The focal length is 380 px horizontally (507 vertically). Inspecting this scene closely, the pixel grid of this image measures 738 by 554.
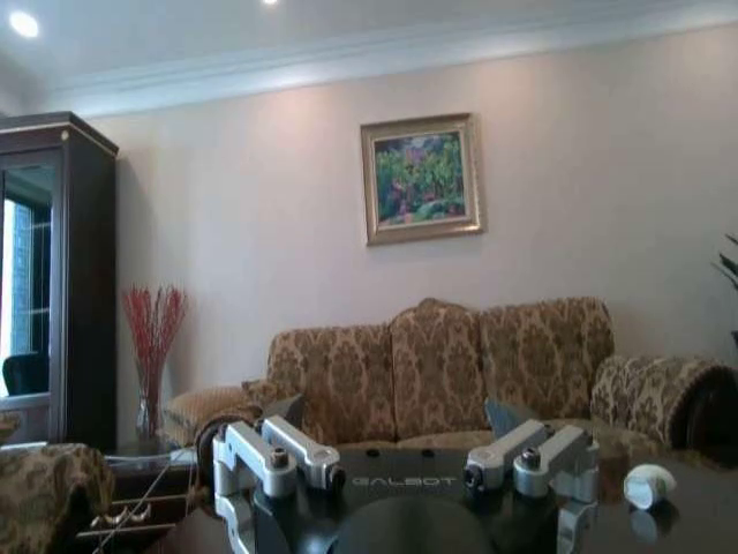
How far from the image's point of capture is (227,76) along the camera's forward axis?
2.84m

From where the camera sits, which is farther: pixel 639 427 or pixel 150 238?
pixel 150 238

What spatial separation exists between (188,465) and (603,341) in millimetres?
2269

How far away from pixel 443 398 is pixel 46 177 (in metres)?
2.66

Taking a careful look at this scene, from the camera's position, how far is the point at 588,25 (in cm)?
269.2

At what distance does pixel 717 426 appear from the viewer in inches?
59.73

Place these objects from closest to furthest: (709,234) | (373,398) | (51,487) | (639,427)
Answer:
(51,487) < (639,427) < (373,398) < (709,234)

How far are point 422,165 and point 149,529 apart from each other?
223.7 cm

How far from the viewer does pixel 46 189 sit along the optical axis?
2.35 m

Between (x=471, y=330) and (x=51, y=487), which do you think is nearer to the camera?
(x=51, y=487)

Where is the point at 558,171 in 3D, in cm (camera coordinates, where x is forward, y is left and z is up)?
(261.8, -131.1, 58.9)

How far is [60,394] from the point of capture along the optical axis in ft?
7.27

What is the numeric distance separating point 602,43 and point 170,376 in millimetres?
3571

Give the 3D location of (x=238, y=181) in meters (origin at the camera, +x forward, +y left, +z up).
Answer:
(2.752, 0.985, 0.560)

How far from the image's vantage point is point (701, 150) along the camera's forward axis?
8.371 feet

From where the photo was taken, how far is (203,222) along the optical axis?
273.3 cm

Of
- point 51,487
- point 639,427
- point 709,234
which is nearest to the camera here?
point 51,487

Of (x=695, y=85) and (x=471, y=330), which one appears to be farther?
(x=695, y=85)

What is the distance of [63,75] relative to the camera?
282.2cm

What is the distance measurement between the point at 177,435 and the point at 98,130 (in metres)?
1.99

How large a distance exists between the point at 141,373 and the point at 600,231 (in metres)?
3.15

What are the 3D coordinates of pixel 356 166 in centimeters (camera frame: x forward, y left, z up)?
(270.8, 10.9, 63.1)

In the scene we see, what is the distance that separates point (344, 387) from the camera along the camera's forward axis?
219.3 centimetres
